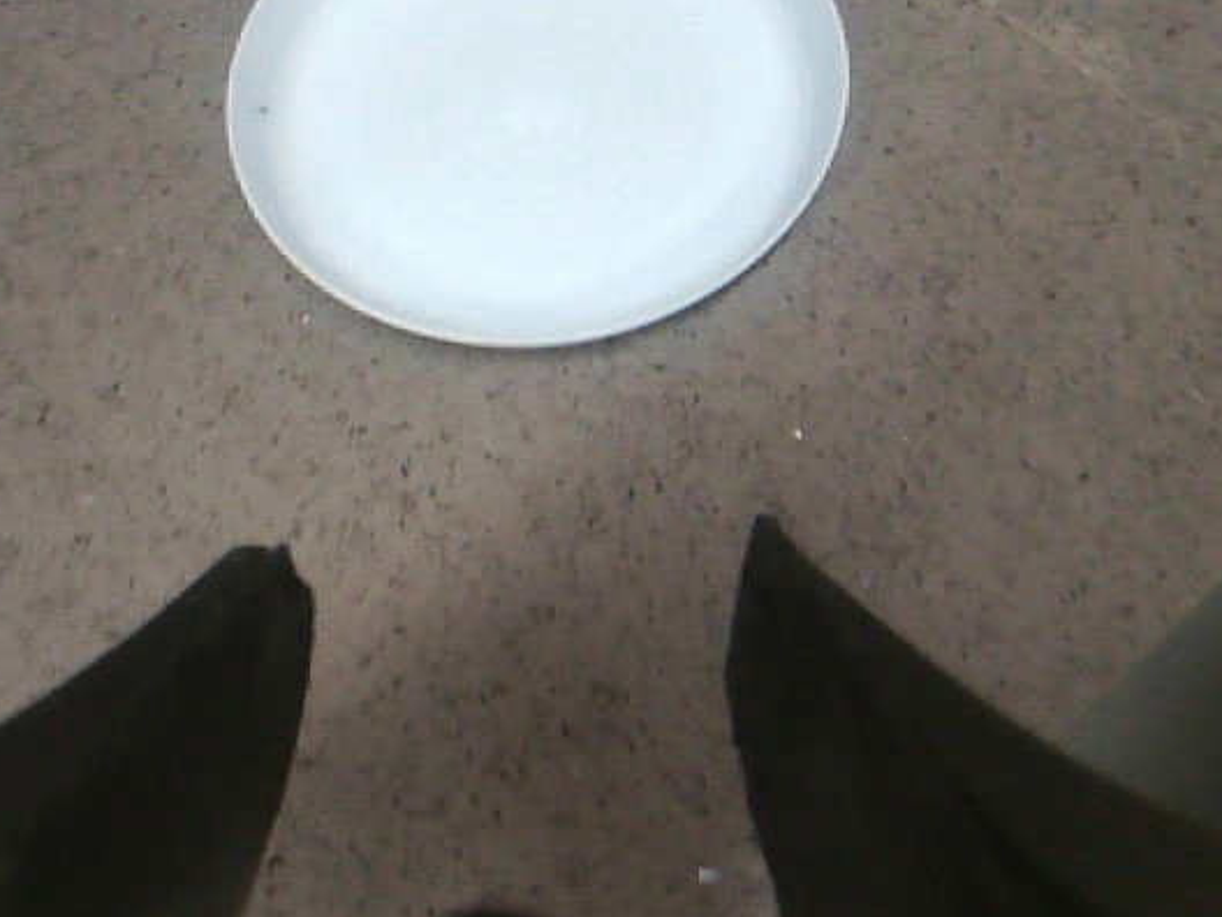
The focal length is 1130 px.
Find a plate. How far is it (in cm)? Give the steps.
Position in the image: (535, 98)
Opposite edges: (227, 106), (845, 106)
Apparent size = 845 - 227 = 618 px
Real size ≈ 18.3 cm
Depth = focal length · real size / apparent size = 1130 · 18.3 / 618 = 33.5 cm
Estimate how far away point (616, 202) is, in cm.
33.4
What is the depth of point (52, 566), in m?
0.308
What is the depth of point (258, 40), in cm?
35.8
